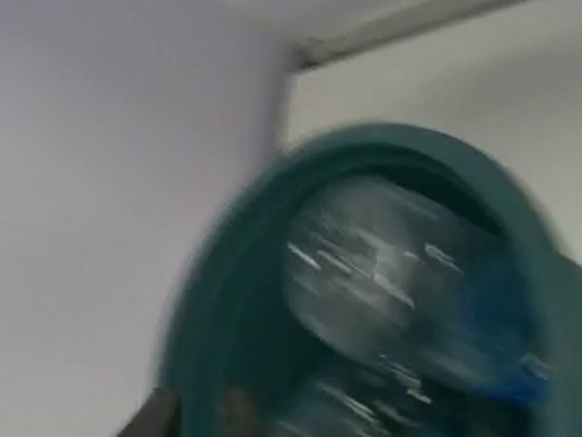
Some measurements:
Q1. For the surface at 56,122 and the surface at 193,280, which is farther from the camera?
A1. When the surface at 56,122 and the surface at 193,280 are compared by camera distance, the farther is the surface at 56,122.

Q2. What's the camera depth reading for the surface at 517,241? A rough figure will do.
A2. The range from the camera to the surface at 517,241 is 27 centimeters.

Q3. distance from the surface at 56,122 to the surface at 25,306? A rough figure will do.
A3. The straight-line distance between the surface at 56,122 and the surface at 25,306 is 15 centimeters.

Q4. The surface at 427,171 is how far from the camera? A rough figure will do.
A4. From the viewpoint of this photo, the surface at 427,171 is 34 centimeters away.

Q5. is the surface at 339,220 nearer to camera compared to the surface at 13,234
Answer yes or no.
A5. yes

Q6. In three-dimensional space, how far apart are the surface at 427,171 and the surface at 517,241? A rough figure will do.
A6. Measured point to point, the surface at 427,171 and the surface at 517,241 are 7 centimeters apart.

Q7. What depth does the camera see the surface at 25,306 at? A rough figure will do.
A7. Relative to the camera, the surface at 25,306 sits at a depth of 63 centimeters.

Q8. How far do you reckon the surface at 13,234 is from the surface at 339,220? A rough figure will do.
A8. The real-world distance between the surface at 13,234 and the surface at 339,220 is approximately 35 centimeters.

